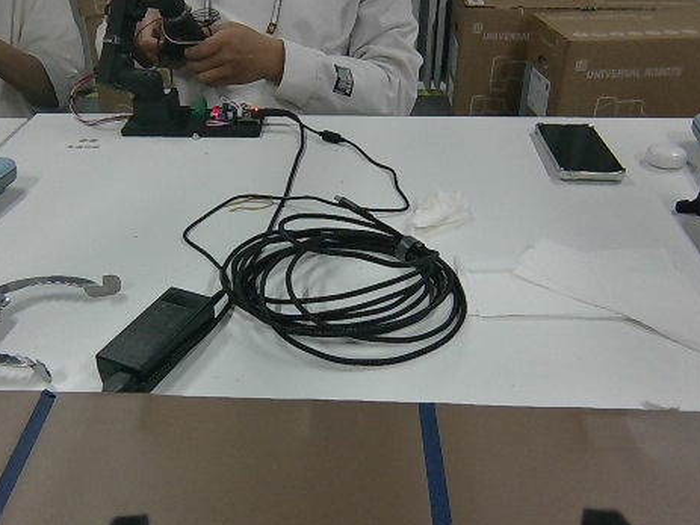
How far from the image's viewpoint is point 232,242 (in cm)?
74.8

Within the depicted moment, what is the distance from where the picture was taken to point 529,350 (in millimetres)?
607

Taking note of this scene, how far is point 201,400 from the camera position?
436 mm

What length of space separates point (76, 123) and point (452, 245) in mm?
622

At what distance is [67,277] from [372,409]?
373 millimetres

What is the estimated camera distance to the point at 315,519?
0.366 meters

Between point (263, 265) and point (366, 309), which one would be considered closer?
point (366, 309)

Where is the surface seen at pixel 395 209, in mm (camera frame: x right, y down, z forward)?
(52, -61, 814)

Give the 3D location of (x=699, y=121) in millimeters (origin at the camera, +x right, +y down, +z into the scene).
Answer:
(462, -186, 962)

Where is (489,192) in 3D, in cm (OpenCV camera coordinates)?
(16.5, -8.3, 84.9)

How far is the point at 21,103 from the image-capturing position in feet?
4.456

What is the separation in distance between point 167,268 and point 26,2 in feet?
3.113

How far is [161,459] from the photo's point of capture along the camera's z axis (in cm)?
39.6

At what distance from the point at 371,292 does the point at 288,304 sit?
0.262 ft

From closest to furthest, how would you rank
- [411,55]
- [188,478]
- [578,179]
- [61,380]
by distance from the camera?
[188,478]
[61,380]
[578,179]
[411,55]

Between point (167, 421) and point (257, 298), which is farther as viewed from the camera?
point (257, 298)

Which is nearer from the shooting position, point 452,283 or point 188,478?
point 188,478

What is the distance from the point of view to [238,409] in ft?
1.413

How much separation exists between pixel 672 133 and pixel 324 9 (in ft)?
1.959

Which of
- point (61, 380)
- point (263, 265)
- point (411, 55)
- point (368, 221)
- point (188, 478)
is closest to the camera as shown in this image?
point (188, 478)

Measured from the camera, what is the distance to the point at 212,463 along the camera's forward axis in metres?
0.395

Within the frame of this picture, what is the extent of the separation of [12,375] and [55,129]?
1.819 feet

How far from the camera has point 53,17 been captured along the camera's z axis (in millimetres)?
1387
